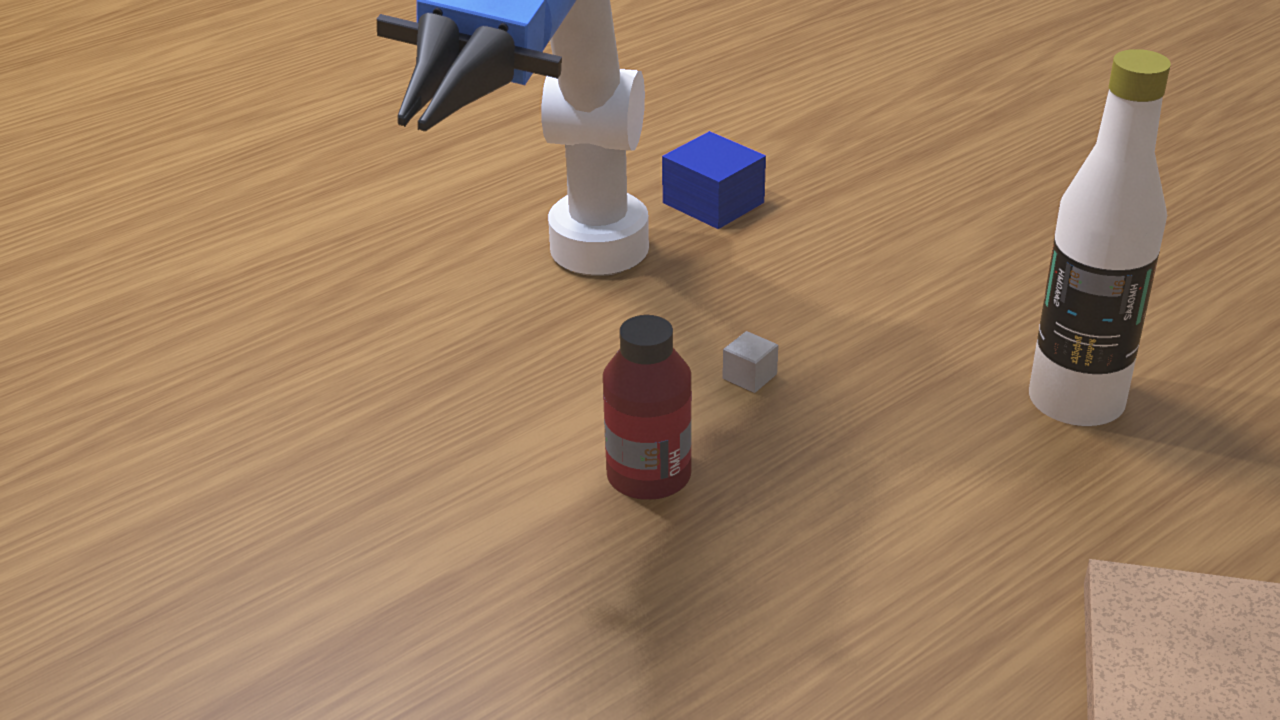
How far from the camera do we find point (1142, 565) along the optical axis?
2.775 ft

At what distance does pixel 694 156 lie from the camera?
1144 millimetres

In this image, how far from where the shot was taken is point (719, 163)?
1134 mm

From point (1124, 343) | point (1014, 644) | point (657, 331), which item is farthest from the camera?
point (1124, 343)

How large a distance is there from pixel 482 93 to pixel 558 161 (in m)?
0.490

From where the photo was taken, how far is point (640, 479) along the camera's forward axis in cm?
88.8

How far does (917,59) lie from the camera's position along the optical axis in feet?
4.469

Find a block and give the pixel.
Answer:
(750, 361)

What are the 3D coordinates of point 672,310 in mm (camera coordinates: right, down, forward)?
(22, -34, 1053)

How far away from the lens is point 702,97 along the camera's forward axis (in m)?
1.310

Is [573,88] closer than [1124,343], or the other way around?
[1124,343]

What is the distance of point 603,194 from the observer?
106.2 cm

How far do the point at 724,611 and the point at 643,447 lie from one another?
4.26 inches

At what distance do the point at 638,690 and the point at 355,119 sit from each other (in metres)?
0.674

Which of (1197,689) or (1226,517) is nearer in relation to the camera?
(1197,689)

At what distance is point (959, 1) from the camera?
4.796 feet

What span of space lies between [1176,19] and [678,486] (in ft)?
2.648

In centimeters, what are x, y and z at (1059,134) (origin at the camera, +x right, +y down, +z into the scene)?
(34.2, -18.4, 124.6)
